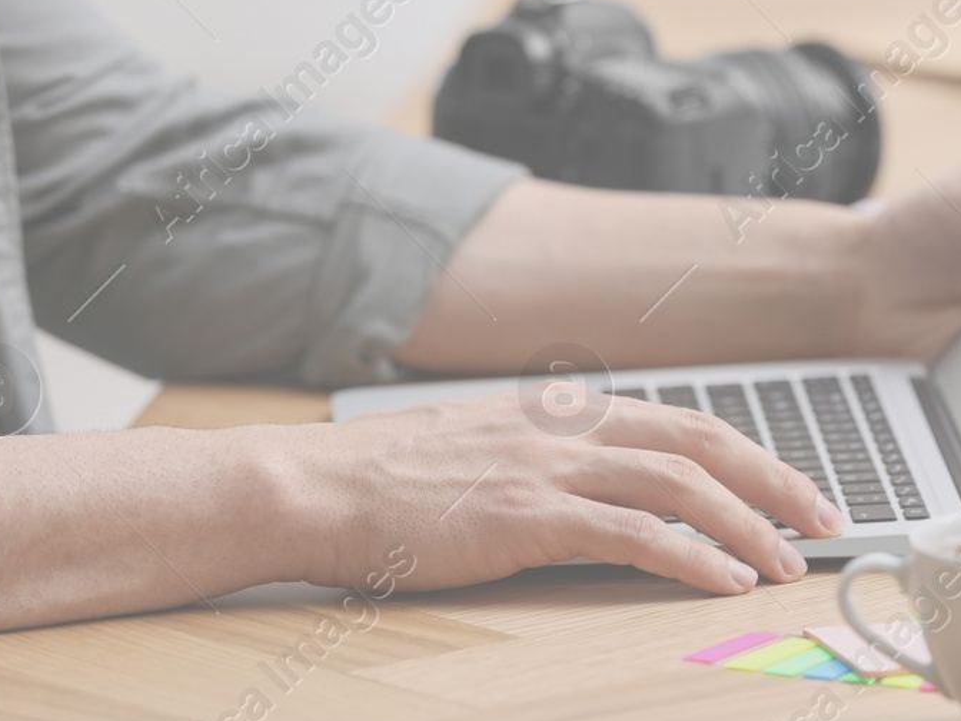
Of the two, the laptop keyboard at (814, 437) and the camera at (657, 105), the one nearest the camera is the laptop keyboard.
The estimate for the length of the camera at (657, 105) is 0.20 metres.
